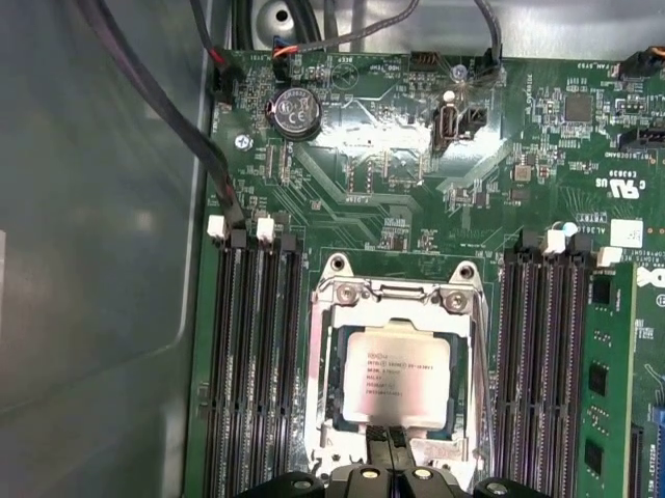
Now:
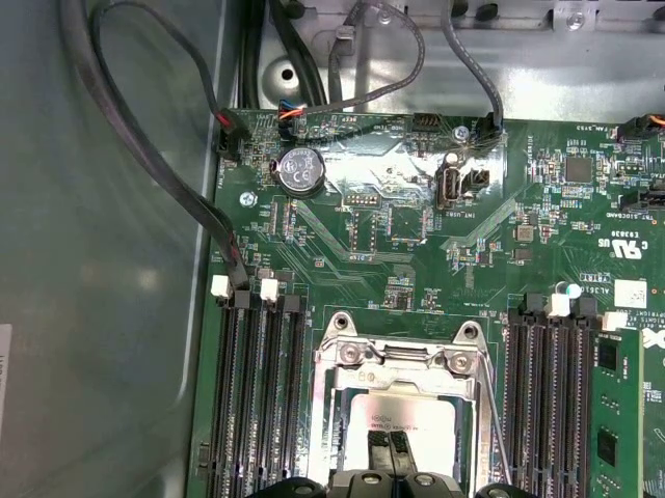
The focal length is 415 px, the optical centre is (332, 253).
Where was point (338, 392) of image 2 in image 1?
[335, 330]
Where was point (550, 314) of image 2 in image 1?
[545, 251]
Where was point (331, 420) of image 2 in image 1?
[328, 358]
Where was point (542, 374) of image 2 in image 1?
[537, 312]
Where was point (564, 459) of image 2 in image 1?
[556, 394]
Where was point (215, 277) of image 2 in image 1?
[211, 217]
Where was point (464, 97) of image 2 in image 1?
[463, 36]
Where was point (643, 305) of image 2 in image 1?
[639, 244]
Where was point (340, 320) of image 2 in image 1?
[336, 261]
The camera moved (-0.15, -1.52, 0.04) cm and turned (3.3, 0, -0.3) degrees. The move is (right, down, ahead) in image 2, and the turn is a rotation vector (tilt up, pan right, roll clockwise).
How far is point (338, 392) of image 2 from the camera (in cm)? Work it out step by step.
In image 1: (335, 330)
Lens distortion: small
With the camera's turn undone = (335, 330) rotated by (-3.3, 0, 0.3) degrees = (335, 355)
Shift in y = 355 - 392 = -37 px
Pixels from centre = 355 - 253 = 102 px
Depth = (focal length * move down - pixels from centre * move ahead) / shift = (415 * (-1.52) - 102 * 0.04) / (-37) = (-630.8 - 4.08) / (-37) = -634.88 / (-37) = 17.2 cm
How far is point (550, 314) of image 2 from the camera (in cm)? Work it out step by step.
In image 1: (545, 251)
Lens distortion: small
With the camera's turn undone = (545, 251) rotated by (-3.3, 0, 0.3) degrees = (545, 276)
Shift in y = 276 - 314 = -38 px
Pixels from centre = 276 - 253 = 23 px
Depth = (focal length * move down - pixels from centre * move ahead) / shift = (415 * (-1.52) - 23 * 0.04) / (-38) = (-630.8 - 0.92) / (-38) = -631.72 / (-38) = 16.6 cm
